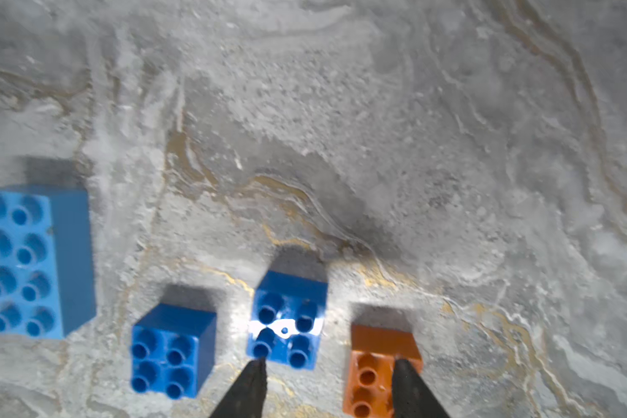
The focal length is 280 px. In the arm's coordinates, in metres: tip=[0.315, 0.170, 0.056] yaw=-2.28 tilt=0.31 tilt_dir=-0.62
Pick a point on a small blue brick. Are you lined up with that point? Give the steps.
Small blue brick: at (175, 332)
Where the gripper would land: (334, 309)
Gap right in the image: about -0.072 m
Gap up in the image: about -0.005 m
Image right, in the arm's axes = (cos(yaw), sin(yaw)) = (cos(-2.28), sin(-2.28)) = (-0.651, -0.759)
Image up, in the arm's axes = (-sin(yaw), cos(yaw)) = (0.759, -0.651)
Move = gap right * image right + gap up * image up = -0.072 * (-0.651, -0.759) + (-0.005) * (0.759, -0.651) = (0.043, 0.058) m
Target = tip + move = (0.315, 0.170) + (0.043, 0.058) = (0.358, 0.228) m
Length of the move = sqrt(0.043^2 + 0.058^2) = 0.072 m
Lined up (within 0.02 m)? 0.072 >= 0.02, so no
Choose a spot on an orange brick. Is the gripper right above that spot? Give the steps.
Orange brick: at (377, 345)
Where the gripper would land: (334, 309)
Gap right in the image: about 0.021 m
Gap up in the image: about -0.010 m
Image right, in the arm's axes = (cos(yaw), sin(yaw)) = (cos(-2.28), sin(-2.28)) = (-0.651, -0.759)
Image up, in the arm's axes = (-sin(yaw), cos(yaw)) = (0.759, -0.651)
Move = gap right * image right + gap up * image up = 0.021 * (-0.651, -0.759) + (-0.010) * (0.759, -0.651) = (-0.021, -0.009) m
Target = tip + move = (0.315, 0.170) + (-0.021, -0.009) = (0.294, 0.161) m
Length of the move = sqrt((-0.021)^2 + (-0.009)^2) = 0.023 m
Lined up (within 0.02 m)? 0.023 >= 0.02, so no
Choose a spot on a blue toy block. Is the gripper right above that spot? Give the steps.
Blue toy block: at (290, 297)
Where the gripper would land: (334, 309)
Gap right in the image: about -0.019 m
Gap up in the image: about 0.013 m
Image right, in the arm's axes = (cos(yaw), sin(yaw)) = (cos(-2.28), sin(-2.28)) = (-0.651, -0.759)
Image up, in the arm's axes = (-sin(yaw), cos(yaw)) = (0.759, -0.651)
Move = gap right * image right + gap up * image up = -0.019 * (-0.651, -0.759) + 0.013 * (0.759, -0.651) = (0.022, 0.006) m
Target = tip + move = (0.315, 0.170) + (0.022, 0.006) = (0.337, 0.176) m
Length of the move = sqrt(0.022^2 + 0.006^2) = 0.023 m
Lined up (within 0.02 m)? 0.023 >= 0.02, so no
